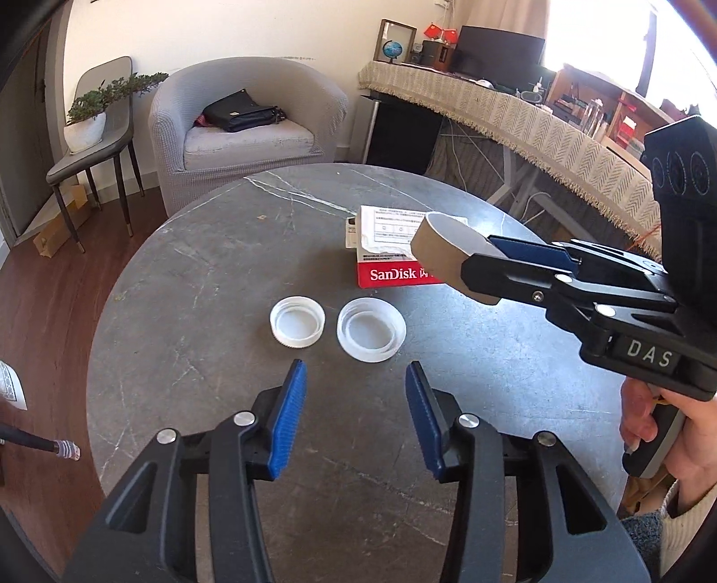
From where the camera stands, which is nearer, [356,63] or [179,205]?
[179,205]

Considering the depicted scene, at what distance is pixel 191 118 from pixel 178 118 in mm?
329

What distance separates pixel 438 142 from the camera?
1.469 metres

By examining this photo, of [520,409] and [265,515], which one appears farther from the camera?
[520,409]

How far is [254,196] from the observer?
0.249 m

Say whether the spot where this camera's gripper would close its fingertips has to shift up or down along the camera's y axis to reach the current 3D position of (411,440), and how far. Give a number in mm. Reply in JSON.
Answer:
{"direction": "down", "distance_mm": 39}

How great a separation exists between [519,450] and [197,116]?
1.390 metres

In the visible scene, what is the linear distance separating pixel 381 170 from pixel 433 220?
245mm

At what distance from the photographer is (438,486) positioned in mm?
111

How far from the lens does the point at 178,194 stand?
0.770 m

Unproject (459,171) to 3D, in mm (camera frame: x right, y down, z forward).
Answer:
(606, -737, 1417)

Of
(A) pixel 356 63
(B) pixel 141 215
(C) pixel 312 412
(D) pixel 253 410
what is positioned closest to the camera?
(D) pixel 253 410

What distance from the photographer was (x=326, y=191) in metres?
0.275

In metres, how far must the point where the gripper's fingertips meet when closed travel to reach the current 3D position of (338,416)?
0.027

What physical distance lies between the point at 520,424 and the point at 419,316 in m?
0.102

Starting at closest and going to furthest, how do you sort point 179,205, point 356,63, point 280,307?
point 280,307 < point 179,205 < point 356,63

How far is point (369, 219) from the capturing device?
0.164 m

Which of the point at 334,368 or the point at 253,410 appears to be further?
the point at 334,368

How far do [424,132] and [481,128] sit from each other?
0.697 meters

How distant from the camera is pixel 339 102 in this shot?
0.791m

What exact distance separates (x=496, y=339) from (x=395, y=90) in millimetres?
1387

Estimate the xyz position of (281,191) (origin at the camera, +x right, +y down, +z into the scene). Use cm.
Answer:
(-7.7, -10.9, 26.2)

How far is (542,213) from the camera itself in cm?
90.5

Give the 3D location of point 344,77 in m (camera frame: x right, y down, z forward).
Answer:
(-0.065, -1.252, 1.201)

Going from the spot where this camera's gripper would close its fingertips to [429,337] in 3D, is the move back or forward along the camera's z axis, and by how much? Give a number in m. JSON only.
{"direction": "forward", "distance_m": 0.042}

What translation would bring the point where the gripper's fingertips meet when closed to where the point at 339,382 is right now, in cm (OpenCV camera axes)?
(-0.9, 1.1, 1.2)

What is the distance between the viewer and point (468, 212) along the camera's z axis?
0.307 metres
